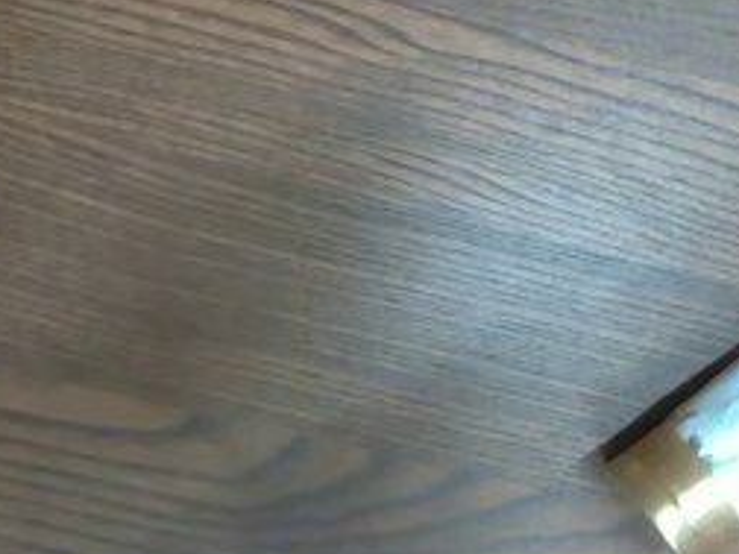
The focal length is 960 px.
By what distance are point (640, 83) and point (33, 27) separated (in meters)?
0.220

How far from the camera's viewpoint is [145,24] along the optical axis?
1.170ft

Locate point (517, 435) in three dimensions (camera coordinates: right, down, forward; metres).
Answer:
(0.056, 0.060, 0.352)

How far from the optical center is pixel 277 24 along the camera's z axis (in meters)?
0.355

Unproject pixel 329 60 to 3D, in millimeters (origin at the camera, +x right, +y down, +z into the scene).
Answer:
(-13, -78, 355)

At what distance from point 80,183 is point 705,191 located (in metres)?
0.229

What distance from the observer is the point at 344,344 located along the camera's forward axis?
354 millimetres

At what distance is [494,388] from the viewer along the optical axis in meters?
0.352

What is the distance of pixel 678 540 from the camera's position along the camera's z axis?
0.305 meters

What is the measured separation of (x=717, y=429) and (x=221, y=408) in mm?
177

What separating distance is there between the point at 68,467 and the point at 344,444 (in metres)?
0.099

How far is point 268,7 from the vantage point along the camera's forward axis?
1.167 feet

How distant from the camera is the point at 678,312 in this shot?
1.151 feet

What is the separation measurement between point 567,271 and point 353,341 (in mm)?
84

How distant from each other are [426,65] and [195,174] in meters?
0.093

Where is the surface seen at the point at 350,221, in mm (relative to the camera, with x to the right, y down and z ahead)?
(-6, -20, 354)

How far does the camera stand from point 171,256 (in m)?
0.356

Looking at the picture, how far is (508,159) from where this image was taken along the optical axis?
35.3 cm
